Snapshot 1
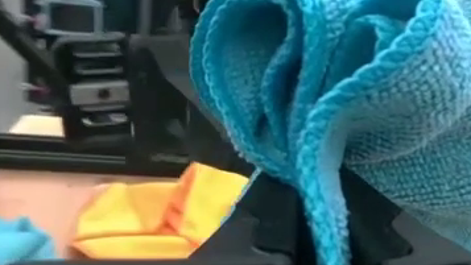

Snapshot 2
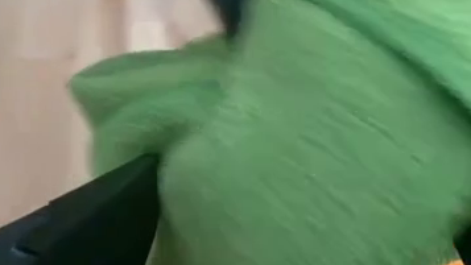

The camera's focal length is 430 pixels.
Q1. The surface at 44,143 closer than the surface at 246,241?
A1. no

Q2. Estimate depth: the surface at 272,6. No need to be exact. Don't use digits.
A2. eight centimetres

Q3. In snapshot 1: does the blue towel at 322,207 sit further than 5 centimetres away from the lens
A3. yes

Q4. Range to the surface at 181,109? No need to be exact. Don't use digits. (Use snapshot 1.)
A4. twenty centimetres

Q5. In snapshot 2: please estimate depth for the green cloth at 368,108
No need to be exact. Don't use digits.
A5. seven centimetres

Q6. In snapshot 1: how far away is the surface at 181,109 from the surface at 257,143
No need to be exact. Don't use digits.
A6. eleven centimetres

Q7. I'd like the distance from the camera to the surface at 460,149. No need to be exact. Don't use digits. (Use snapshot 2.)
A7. seven centimetres

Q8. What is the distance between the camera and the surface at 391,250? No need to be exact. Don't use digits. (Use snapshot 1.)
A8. six centimetres

